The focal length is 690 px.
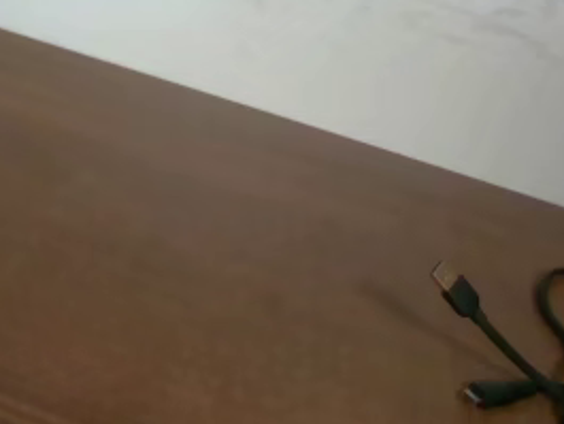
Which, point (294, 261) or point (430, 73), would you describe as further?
point (430, 73)

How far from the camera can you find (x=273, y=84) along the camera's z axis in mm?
631

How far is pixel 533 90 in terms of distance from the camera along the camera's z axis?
0.611 meters

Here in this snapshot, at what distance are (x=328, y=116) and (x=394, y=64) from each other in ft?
0.246

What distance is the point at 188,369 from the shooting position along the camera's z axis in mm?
343

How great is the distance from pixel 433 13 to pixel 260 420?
39.5 cm

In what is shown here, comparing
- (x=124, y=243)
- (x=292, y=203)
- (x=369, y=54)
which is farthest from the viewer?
(x=369, y=54)

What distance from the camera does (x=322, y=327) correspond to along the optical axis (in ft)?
1.323

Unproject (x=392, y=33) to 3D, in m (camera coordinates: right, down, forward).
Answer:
(0.094, -0.155, 0.599)

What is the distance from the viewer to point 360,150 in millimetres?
636

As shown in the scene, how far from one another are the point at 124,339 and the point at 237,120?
0.306 meters

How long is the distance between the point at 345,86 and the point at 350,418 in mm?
351

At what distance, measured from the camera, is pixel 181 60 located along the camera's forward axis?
0.628m

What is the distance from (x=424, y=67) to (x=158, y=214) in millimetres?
290

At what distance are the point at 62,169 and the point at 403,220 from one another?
258 millimetres

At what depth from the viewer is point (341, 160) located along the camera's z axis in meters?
0.601

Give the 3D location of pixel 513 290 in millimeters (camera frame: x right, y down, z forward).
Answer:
(162, 55, 506)

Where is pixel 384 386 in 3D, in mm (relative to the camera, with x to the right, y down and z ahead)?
(53, 93, 378)

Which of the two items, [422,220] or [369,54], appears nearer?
[422,220]

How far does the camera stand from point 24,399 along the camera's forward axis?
29.7 centimetres

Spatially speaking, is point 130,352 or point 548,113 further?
point 548,113

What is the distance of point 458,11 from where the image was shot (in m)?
0.585

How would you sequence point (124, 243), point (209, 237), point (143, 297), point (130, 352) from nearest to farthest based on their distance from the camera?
1. point (130, 352)
2. point (143, 297)
3. point (124, 243)
4. point (209, 237)
